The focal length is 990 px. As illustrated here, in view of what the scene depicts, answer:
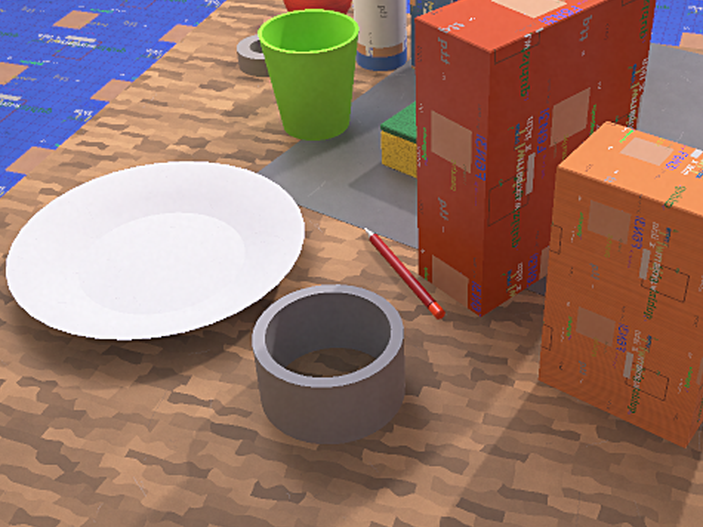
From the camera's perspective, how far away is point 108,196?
0.786m

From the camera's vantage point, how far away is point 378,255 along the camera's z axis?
73.3 centimetres

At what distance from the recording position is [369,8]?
3.028ft

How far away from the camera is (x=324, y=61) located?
0.808 m

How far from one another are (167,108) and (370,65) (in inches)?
7.79

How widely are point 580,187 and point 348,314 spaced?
0.186 m

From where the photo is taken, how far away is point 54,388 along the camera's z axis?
2.110ft

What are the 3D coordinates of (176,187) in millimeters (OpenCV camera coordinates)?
(-138, -61, 795)

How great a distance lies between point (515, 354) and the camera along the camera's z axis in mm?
643

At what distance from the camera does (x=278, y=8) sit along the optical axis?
1090mm

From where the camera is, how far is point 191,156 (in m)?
0.855

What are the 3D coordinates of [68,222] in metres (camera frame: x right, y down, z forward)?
(-0.213, -0.031, 0.762)
